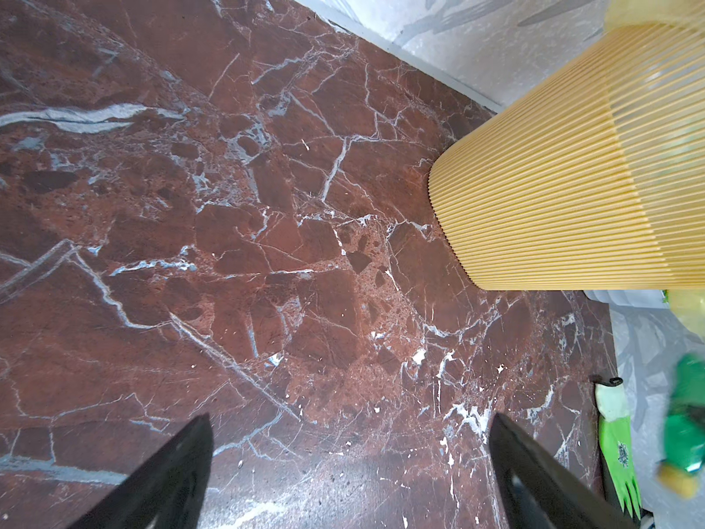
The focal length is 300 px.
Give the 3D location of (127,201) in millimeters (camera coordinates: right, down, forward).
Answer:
(-172, -45, 224)

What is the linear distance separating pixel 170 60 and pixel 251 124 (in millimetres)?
78

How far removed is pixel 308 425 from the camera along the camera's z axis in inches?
10.77

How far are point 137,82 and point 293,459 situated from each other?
1.063ft

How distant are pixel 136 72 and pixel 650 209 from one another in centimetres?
41.7

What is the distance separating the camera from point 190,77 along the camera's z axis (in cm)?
26.0

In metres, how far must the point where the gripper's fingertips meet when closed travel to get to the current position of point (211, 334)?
0.187

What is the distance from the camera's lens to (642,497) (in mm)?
588

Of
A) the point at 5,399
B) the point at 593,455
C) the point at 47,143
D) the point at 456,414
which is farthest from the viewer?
the point at 593,455

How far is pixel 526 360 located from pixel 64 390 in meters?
0.537

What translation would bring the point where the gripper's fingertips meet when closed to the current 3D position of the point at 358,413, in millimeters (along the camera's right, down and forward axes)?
(7, 91, 207)

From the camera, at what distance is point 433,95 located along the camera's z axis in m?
0.430

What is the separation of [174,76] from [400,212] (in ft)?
0.846

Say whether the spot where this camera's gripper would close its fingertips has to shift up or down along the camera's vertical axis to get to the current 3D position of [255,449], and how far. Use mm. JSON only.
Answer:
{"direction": "down", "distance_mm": 94}

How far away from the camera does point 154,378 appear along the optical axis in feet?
0.718

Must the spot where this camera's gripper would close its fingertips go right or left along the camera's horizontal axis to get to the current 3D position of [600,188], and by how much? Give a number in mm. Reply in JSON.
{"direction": "right", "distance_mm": 205}

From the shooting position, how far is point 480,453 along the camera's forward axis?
0.384 metres

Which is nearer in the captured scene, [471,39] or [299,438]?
[299,438]

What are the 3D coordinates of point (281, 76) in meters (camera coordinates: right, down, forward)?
(-0.074, -0.182, 0.307)

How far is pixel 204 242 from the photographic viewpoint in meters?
0.248

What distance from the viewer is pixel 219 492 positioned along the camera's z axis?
230 mm

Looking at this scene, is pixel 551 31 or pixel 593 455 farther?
pixel 593 455

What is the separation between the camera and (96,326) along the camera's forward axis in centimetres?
20.6

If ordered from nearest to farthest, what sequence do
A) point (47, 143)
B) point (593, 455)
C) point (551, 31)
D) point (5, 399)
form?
point (5, 399), point (47, 143), point (551, 31), point (593, 455)

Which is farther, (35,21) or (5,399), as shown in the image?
(35,21)

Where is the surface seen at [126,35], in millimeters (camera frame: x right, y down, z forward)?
(-184, -174, 239)

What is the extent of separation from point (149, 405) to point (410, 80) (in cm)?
44.7
